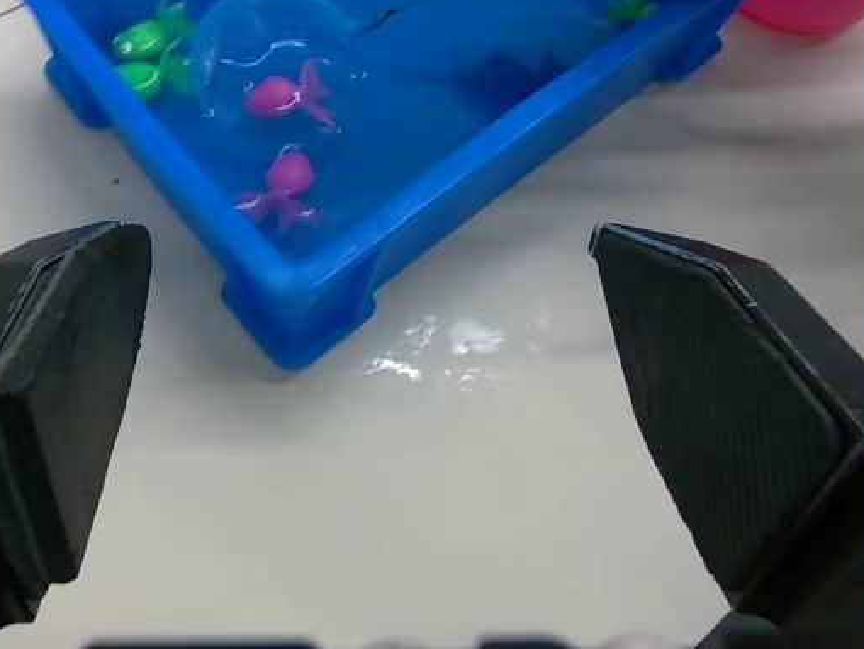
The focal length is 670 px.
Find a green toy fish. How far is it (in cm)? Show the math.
Position in the image: (145, 39)
Edges: (116, 52), (185, 13)
Apparent span = √((185 − 116)² + (52 − 13)²) = 79 px
Physical span ≈ 3.5 cm
Distance from the camera = focal length × physical span / apparent span = 670 × 3.5 / 79 = 29.7 cm
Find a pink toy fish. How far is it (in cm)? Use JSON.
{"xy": [277, 94], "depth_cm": 27.8}
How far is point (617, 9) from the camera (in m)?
0.33
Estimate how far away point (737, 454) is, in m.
0.07
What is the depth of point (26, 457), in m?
0.06
